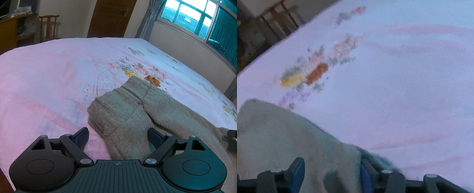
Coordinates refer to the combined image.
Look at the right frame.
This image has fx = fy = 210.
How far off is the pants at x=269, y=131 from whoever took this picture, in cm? 26.7 centimetres
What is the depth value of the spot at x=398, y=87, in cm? 26.8 centimetres
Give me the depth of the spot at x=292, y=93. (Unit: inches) 15.6 inches
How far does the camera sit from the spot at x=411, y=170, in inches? 6.7 inches
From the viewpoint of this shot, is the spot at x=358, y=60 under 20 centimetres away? Nope
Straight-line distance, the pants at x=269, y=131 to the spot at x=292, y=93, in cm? 14.1 centimetres
